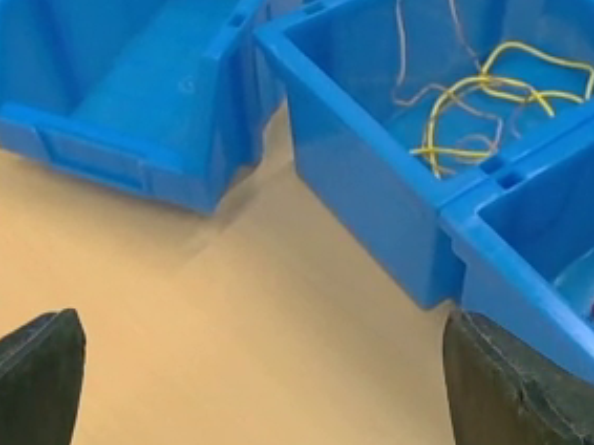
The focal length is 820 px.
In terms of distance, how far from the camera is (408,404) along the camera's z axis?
0.41m

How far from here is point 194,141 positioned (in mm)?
437

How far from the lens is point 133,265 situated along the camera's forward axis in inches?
18.71

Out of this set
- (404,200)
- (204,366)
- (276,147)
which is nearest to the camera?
(404,200)

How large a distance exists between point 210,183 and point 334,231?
3.10 inches

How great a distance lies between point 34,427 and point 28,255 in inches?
14.93

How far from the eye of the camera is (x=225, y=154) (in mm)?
477

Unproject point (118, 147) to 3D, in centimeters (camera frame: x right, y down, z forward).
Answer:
(-10.0, -4.1, 45.8)

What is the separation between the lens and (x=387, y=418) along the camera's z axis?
1.344ft

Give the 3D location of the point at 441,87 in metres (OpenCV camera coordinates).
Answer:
(0.094, -0.088, 0.537)

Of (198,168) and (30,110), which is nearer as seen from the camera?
(198,168)

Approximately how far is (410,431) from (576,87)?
269 millimetres

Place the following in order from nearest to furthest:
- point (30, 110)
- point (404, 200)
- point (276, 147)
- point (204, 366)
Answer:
point (404, 200) < point (204, 366) < point (30, 110) < point (276, 147)

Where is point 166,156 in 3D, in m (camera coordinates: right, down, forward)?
(-0.071, -0.036, 0.452)

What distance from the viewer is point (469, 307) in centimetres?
39.6

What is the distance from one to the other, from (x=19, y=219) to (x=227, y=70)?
0.17 meters

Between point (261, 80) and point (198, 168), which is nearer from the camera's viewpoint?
point (198, 168)

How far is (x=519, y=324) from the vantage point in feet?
1.15

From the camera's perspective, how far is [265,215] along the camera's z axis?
1.619ft

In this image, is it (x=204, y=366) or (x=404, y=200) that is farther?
(x=204, y=366)

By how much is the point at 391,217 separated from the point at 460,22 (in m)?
0.17

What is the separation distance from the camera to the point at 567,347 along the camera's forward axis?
1.044 ft

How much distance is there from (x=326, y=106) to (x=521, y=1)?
0.21 metres
